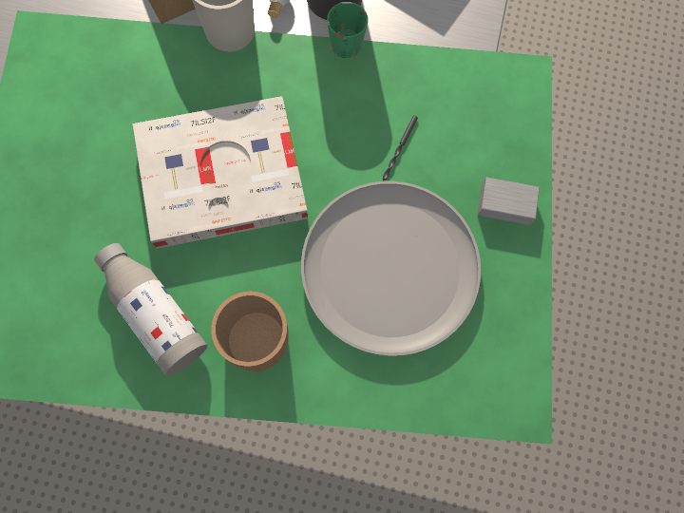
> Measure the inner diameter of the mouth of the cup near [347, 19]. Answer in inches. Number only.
1.6
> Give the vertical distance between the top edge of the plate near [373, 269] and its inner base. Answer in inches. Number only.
0.5
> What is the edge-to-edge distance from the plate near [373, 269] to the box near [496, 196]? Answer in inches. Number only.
0.8
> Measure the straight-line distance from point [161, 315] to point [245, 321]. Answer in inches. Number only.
3.5
